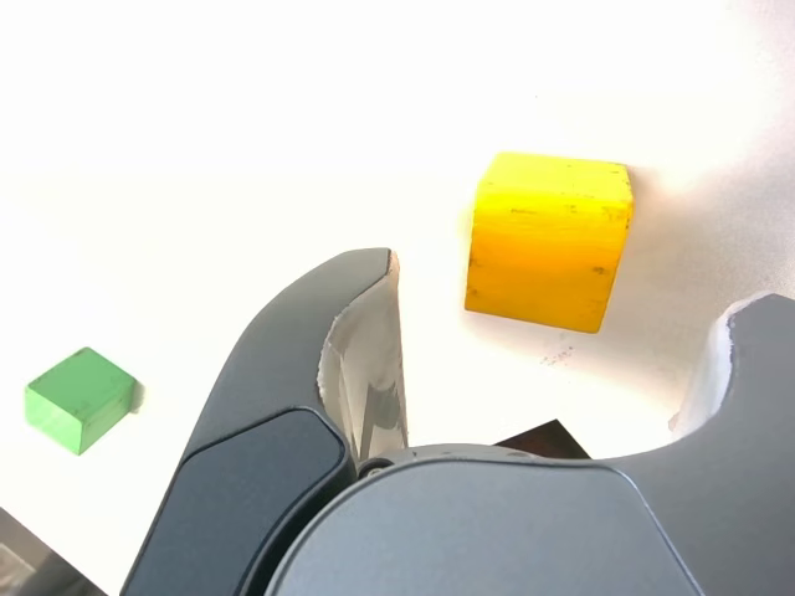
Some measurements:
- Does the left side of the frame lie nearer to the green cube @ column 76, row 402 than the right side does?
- yes
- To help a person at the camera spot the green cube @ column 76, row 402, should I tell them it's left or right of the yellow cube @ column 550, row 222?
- left
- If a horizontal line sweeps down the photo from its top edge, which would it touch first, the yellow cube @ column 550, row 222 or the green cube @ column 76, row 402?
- the yellow cube
